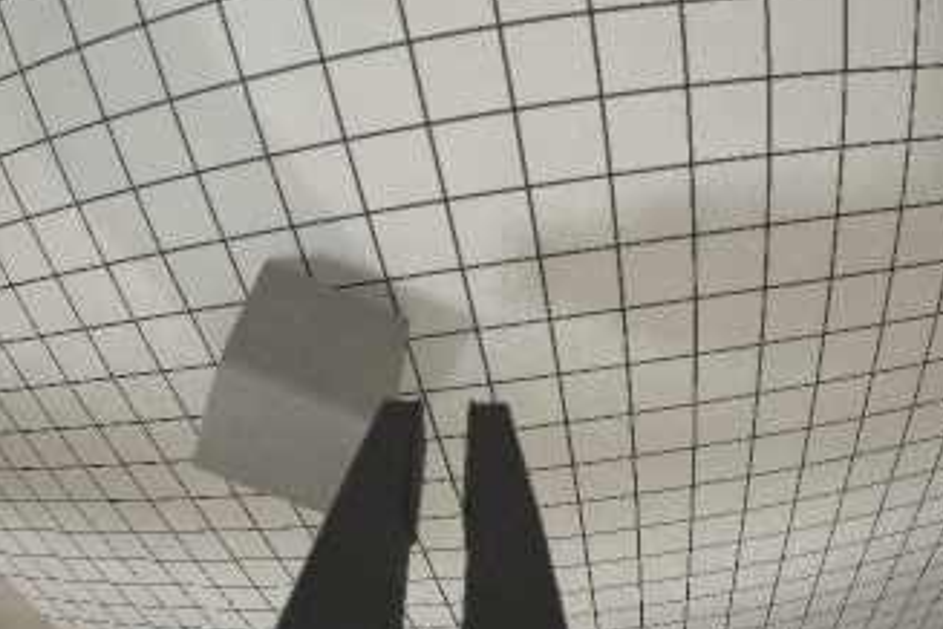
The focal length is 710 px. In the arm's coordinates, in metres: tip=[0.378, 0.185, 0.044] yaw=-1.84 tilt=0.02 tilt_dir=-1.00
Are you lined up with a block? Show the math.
Block: at (298, 388)
Going straight down, the gripper lands at: (459, 266)
Gap right in the picture ≈ -0.036 m
Gap up in the picture ≈ -0.007 m
Picture right, in the arm's axes = (cos(yaw), sin(yaw)) = (cos(-1.84), sin(-1.84)) = (-0.266, -0.964)
Picture up, in the arm's axes = (-sin(yaw), cos(yaw)) = (0.964, -0.266)
Move = gap right · picture right + gap up · picture up = -0.036 · (-0.266, -0.964) + (-0.007) · (0.964, -0.266) = (0.003, 0.037) m
New position = tip + move = (0.378, 0.185) + (0.003, 0.037) = (0.381, 0.222) m
Length of the move = √(0.003² + 0.037²) = 0.037 m
Lined up (within 0.02 m)? 0.037 ≥ 0.02, so no
